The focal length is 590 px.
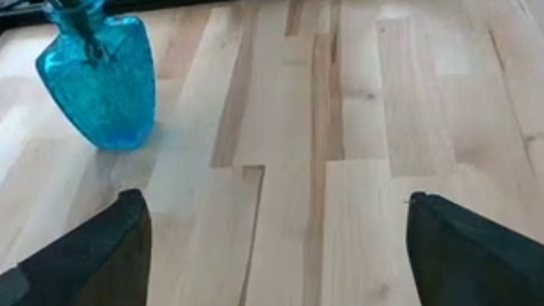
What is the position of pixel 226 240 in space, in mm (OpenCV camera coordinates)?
(-31, 56, 382)

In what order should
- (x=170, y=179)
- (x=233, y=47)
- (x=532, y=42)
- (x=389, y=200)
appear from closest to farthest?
(x=389, y=200) < (x=170, y=179) < (x=532, y=42) < (x=233, y=47)

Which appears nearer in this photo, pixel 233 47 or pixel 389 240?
pixel 389 240

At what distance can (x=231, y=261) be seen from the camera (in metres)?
0.37

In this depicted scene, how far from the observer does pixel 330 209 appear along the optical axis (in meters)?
0.39

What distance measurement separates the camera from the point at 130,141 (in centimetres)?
46.6

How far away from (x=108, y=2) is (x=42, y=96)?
17.6 cm

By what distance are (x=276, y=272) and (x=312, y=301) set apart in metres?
0.03

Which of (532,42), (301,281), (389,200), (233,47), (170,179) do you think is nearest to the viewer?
(301,281)

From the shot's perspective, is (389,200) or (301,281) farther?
(389,200)

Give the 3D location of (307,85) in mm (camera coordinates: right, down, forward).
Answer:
(29, -58, 500)

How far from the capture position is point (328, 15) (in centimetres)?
58.7

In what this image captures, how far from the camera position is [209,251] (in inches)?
14.79

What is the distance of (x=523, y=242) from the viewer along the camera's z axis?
0.09 meters

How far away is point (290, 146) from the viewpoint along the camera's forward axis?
1.447 feet

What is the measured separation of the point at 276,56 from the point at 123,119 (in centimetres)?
16.4

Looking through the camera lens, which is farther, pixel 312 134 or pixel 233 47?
pixel 233 47

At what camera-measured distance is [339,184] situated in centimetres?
40.3

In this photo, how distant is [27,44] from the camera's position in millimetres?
657

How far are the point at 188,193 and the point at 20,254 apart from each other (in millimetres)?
124

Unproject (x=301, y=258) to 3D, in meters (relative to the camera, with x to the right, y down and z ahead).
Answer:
(0.017, 0.063, 0.361)

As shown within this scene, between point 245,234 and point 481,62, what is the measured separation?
0.25m

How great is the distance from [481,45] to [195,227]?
0.949 feet
